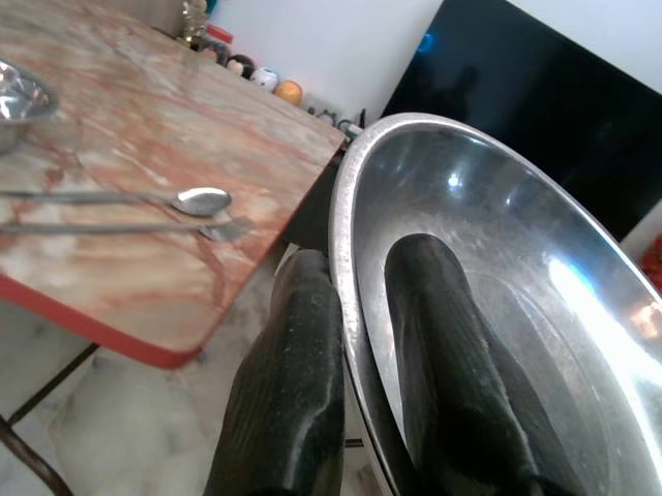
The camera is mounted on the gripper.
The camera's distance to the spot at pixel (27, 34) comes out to 59.3 centimeters.
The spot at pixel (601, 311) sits 20.2 centimeters from the camera.
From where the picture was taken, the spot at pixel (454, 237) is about 18.8 centimeters away.
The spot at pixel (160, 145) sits 49.5 centimeters from the camera.
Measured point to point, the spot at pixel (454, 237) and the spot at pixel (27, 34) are 70.0 centimeters apart.
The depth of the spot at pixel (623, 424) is 17.5 centimeters.
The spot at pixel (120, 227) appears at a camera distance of 33.5 centimeters.
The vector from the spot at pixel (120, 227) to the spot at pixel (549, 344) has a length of 31.1 centimeters.
